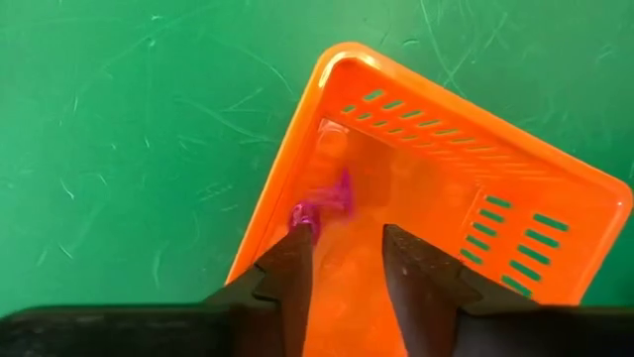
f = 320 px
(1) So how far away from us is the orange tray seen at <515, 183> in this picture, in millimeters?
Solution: 129 mm.
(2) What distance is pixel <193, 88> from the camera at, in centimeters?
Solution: 13 cm.
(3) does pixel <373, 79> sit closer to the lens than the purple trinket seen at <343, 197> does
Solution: Yes.
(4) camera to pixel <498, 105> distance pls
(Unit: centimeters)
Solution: 15 cm.
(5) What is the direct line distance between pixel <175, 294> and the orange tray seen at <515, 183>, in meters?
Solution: 0.15 m.
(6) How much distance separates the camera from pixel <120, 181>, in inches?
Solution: 5 in.
